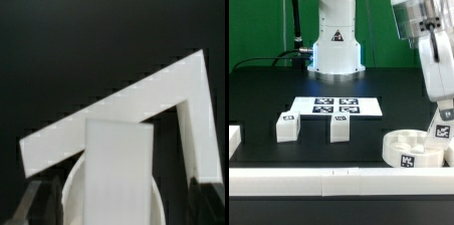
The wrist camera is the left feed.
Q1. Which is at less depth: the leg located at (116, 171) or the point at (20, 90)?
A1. the leg located at (116, 171)

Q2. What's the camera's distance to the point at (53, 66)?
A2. 6.8 in

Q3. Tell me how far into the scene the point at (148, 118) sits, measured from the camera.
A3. 6.8 in

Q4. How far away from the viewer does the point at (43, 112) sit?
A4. 6.8 in

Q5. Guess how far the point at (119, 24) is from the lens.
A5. 6.7 in

